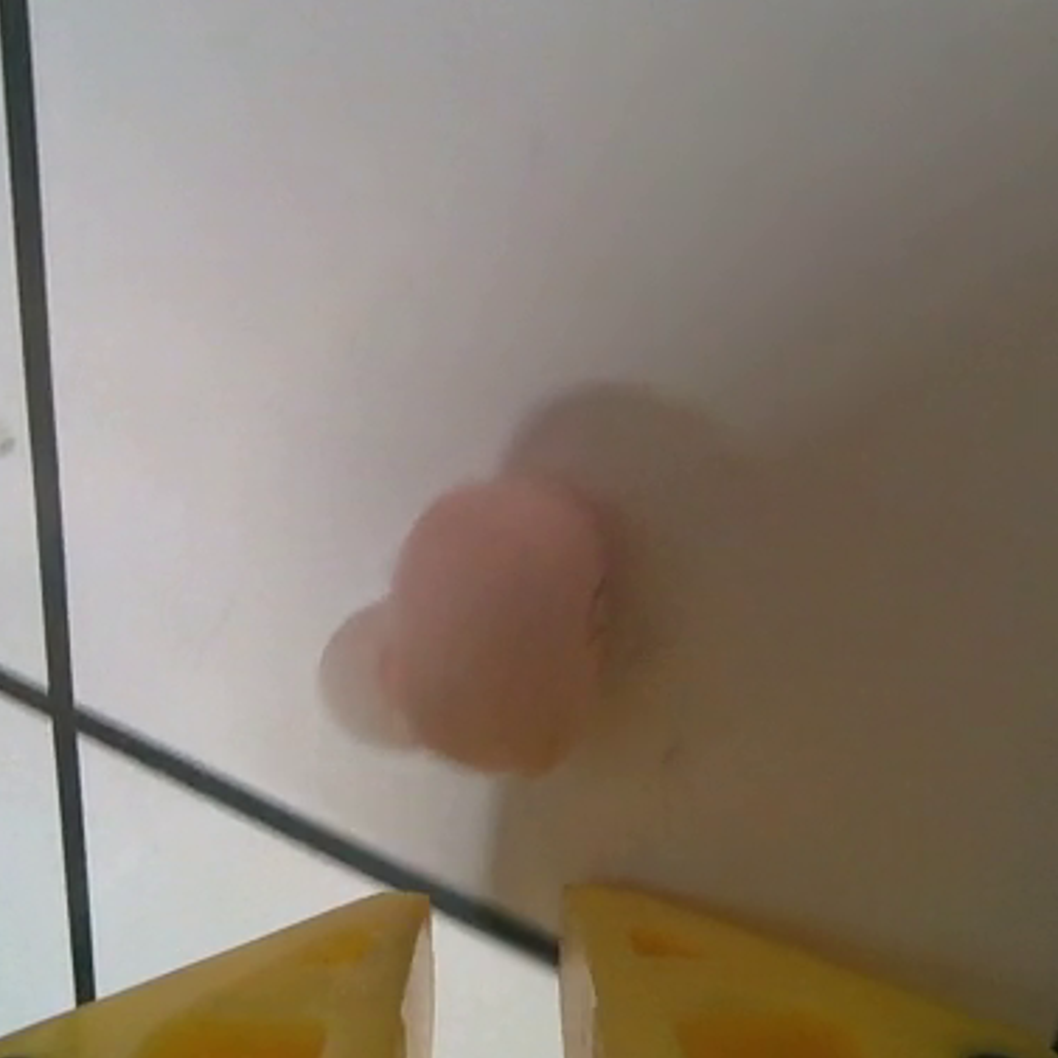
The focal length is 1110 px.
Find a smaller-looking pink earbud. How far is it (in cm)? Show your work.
Location: (489, 658)
Endpoints: (477, 768), (510, 477)
Span in pixels = sqrt((510 - 477)^2 + (768 - 477)^2) = 293 px
True span: about 2.2 cm
Distance from the camera = focal length * true span / span in pixels = 1110 * 2.2 / 293 = 8.3 cm
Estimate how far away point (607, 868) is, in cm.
9.0
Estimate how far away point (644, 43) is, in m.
0.068
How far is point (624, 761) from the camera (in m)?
0.086
